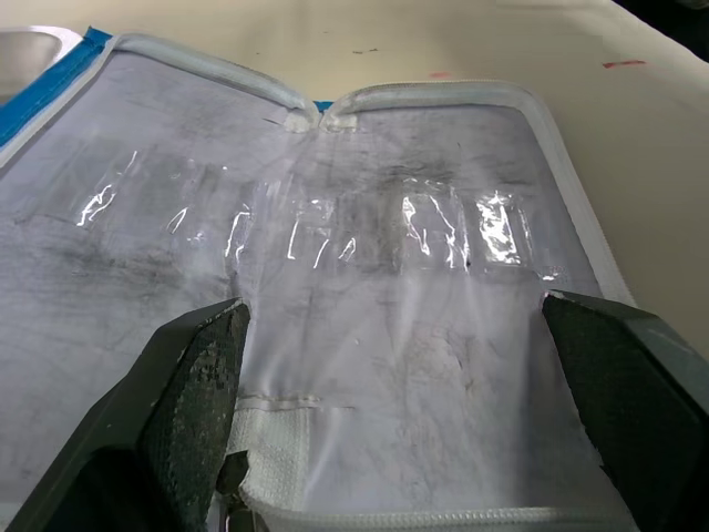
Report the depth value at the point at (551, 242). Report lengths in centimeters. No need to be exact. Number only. 11
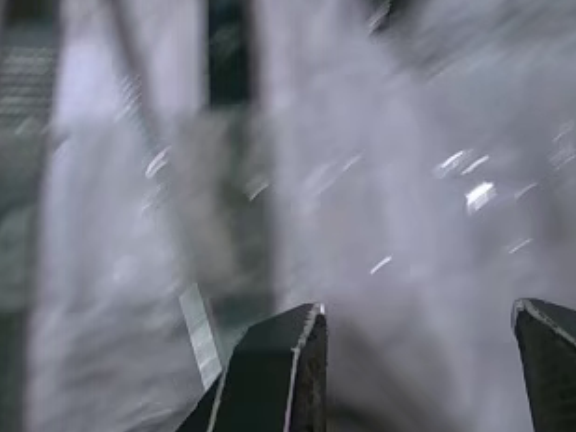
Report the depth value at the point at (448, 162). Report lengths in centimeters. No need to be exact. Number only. 12
